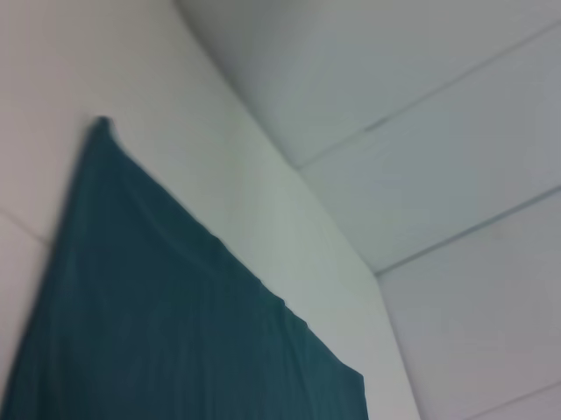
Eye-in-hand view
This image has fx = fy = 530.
Question: Tell me which of the surface at (394, 196) and the surface at (297, 22) sits nearer to the lens.
(A) the surface at (297, 22)
(B) the surface at (394, 196)
Answer: A

Question: Tell me how far into the scene the surface at (455, 290) sits, measured from the camera.
(A) 65 cm
(B) 111 cm
Answer: B

Question: Which one is less deep in the scene, the surface at (199, 395) or the surface at (54, 264)?
(A) the surface at (199, 395)
(B) the surface at (54, 264)
Answer: B

Question: Along the viewing direction, how far away is the surface at (67, 45)?
(A) 48 cm
(B) 90 cm
Answer: A

Question: What depth would a depth sensor at the camera report for the surface at (238, 38)?
(A) 84 cm
(B) 48 cm
Answer: A

